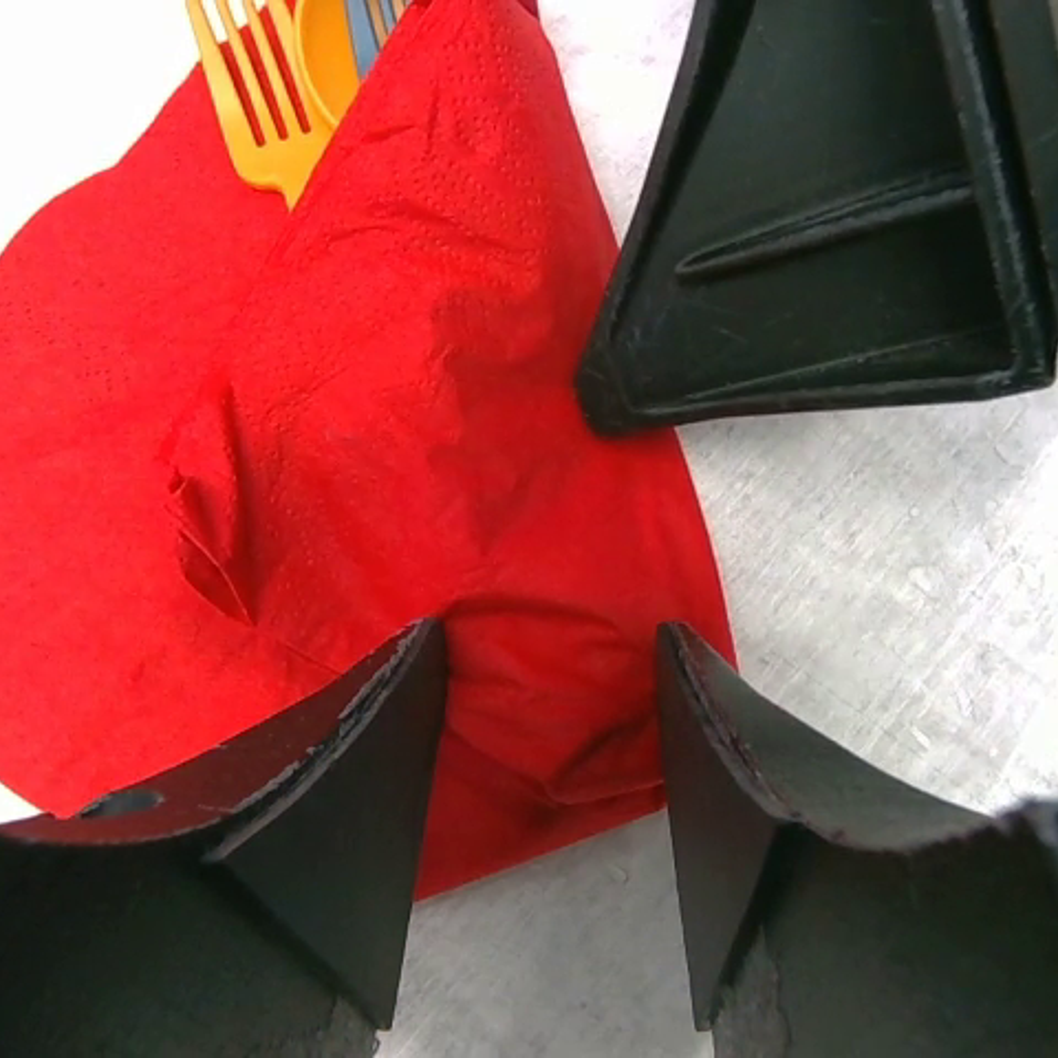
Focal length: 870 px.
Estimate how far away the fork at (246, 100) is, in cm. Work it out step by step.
Real span: about 1.8 cm
Opposite edges: (216, 112), (299, 82)
Apparent span = sqrt((299 - 216)^2 + (112 - 82)^2) = 88 px
Depth = focal length * real span / apparent span = 870 * 1.8 / 88 = 17.8 cm
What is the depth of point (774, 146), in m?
0.114
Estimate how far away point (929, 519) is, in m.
0.170
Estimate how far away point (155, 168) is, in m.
0.172
